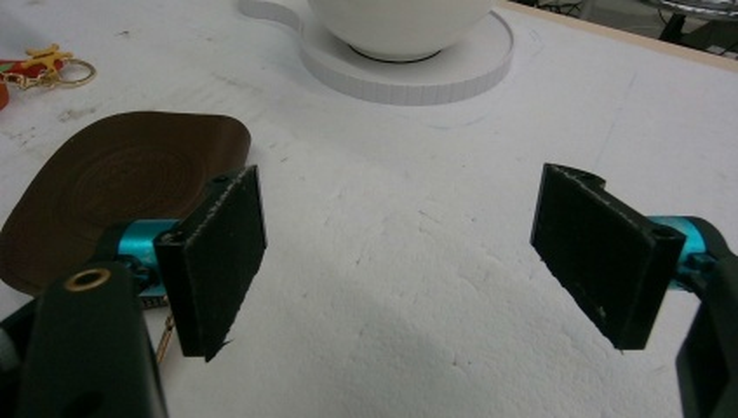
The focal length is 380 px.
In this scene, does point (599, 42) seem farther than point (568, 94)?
Yes

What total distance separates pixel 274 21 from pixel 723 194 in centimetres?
34.3

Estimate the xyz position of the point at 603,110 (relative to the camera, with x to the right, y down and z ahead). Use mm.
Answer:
(160, -68, 255)

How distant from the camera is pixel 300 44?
28.3 cm

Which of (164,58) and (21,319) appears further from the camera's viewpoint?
(164,58)

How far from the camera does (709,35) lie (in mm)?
1403

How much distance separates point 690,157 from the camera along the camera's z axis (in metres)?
0.23

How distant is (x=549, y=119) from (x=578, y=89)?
5.0 centimetres

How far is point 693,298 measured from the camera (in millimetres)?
165

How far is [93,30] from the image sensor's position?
32.1 cm

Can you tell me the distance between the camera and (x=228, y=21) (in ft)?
1.09

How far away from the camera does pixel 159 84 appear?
0.27 metres

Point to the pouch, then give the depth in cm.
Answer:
[122,187], 16.8 cm

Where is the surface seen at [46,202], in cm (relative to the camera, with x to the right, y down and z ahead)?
(-13.6, -0.3, 15.9)

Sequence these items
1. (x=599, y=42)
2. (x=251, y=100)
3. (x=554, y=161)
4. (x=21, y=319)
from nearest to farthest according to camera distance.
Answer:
(x=21, y=319) < (x=554, y=161) < (x=251, y=100) < (x=599, y=42)

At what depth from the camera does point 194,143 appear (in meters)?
0.18

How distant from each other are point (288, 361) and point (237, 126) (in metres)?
0.12

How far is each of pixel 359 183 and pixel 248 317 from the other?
9.0cm
